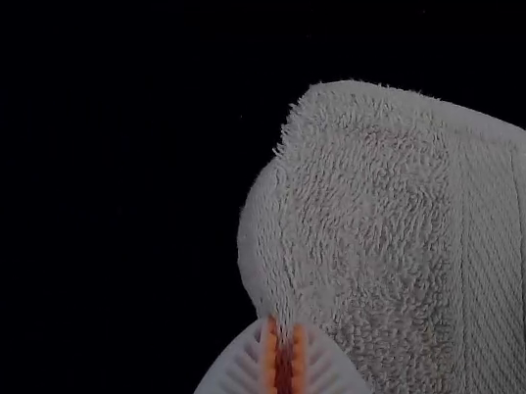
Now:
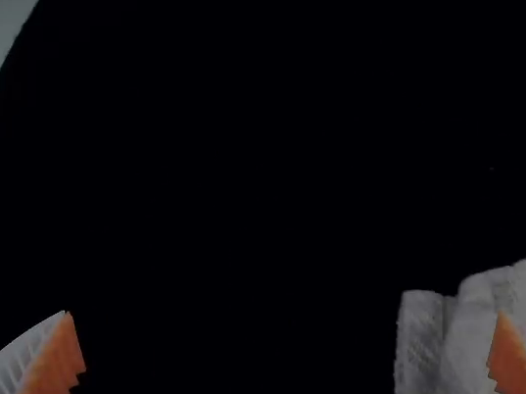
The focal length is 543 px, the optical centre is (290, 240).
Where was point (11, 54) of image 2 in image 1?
out of view
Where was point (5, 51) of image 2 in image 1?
out of view
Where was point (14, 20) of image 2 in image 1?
out of view
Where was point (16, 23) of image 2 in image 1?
out of view
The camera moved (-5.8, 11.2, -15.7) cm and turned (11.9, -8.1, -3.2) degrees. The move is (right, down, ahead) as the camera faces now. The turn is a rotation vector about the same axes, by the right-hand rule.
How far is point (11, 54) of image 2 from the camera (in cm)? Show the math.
In image 1: out of view, so can't triangulate
Estimated depth: about 37.7 cm
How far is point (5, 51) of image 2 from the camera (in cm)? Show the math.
In image 1: out of view, so can't triangulate
Estimated depth: about 41.5 cm
